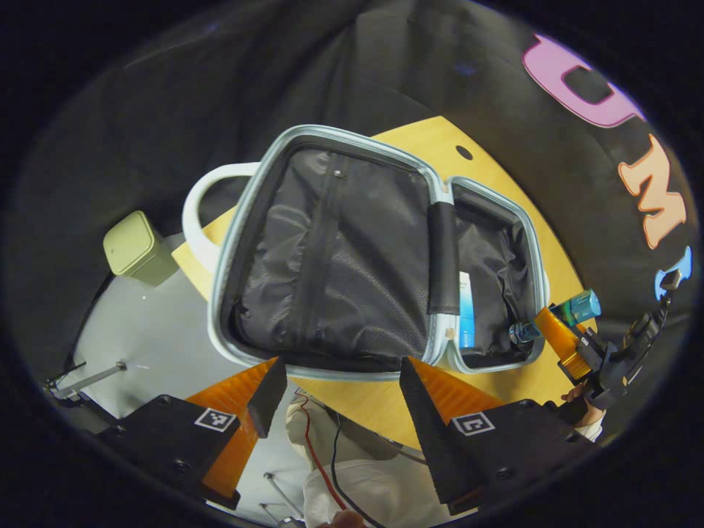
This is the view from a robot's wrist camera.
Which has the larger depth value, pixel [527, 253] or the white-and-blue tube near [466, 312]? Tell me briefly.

Looking at pixel [527, 253] and the white-and-blue tube near [466, 312], the one further back is pixel [527, 253].

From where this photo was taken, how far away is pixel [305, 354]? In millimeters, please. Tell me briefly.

The estimated depth of pixel [305, 354] from the camera is 186mm.

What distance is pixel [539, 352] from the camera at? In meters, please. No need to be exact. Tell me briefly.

From where the picture was taken, pixel [539, 352] is about 0.25m away.

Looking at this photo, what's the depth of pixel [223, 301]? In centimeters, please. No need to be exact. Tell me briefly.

From where the picture was taken, pixel [223, 301] is about 16cm away.

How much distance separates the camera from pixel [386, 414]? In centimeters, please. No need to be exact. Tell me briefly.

Pixel [386, 414] lies at roughly 21cm from the camera.

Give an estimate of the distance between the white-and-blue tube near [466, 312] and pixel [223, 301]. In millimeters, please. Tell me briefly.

The actual distance between the white-and-blue tube near [466, 312] and pixel [223, 301] is close to 288mm.

